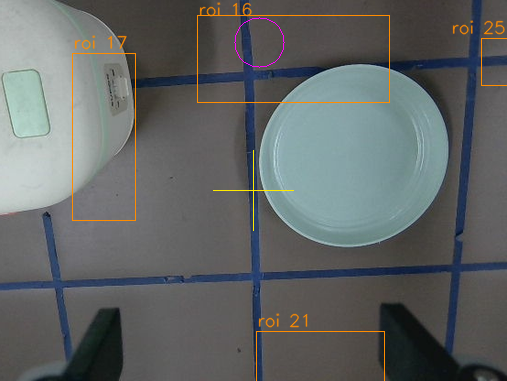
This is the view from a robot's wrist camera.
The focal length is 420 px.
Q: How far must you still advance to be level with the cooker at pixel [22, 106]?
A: 13.8 centimetres
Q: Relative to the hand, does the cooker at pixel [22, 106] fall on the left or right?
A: Left
